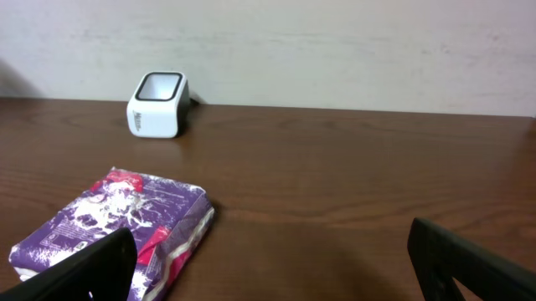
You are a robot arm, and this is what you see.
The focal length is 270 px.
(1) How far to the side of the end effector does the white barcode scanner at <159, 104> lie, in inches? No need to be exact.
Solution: Approximately 7 inches left.
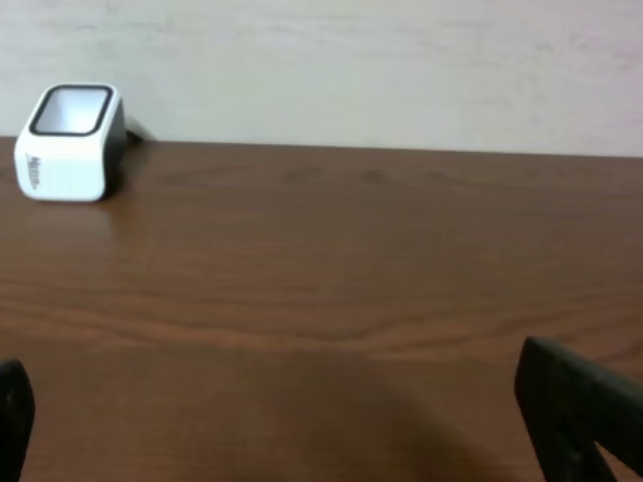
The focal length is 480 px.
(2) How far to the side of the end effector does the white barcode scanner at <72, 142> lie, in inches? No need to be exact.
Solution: Approximately 7 inches left.
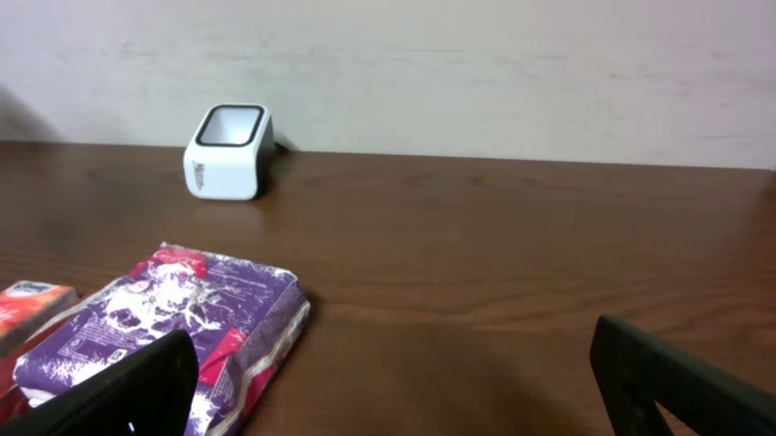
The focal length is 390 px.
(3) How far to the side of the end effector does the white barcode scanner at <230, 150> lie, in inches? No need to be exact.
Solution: Approximately 7 inches left.
